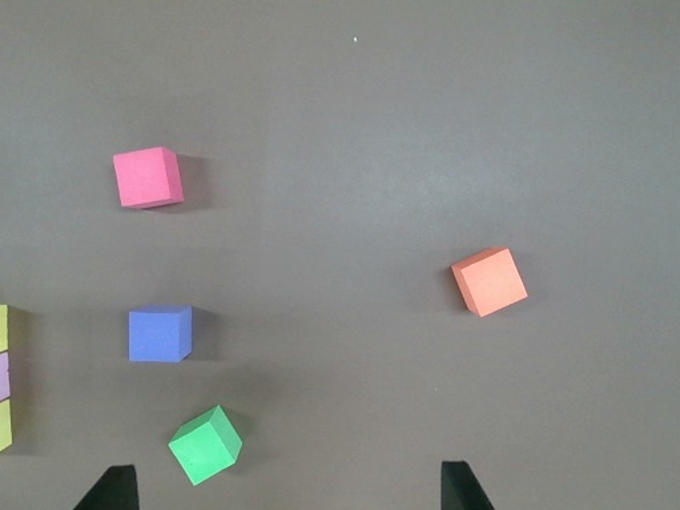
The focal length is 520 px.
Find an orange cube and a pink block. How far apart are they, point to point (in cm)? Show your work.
Orange cube: pixel (487, 276), depth: about 59.4 cm
Pink block: pixel (148, 172), depth: about 58.9 cm
Gap in the image plane: about 40.8 cm
Depth gap = 59.4 - 58.9 = 0.5 cm
Distance = sqrt(gap in the image plane^2 + depth gap^2) = sqrt(40.8^2 + 0.5^2) = 40.8 cm
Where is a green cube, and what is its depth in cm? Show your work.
Location: (206, 442)
Edges: (179, 461), (234, 428)
Size in pixels = sqrt((234 - 179)^2 + (461 - 428)^2) = 64 px
Physical size: about 7.7 cm
Depth = focal length * physical size / size in pixels = 520 * 7.7 / 64 = 62.6 cm
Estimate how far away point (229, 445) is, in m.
0.630
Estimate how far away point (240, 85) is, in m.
0.634
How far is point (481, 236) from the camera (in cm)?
64.9
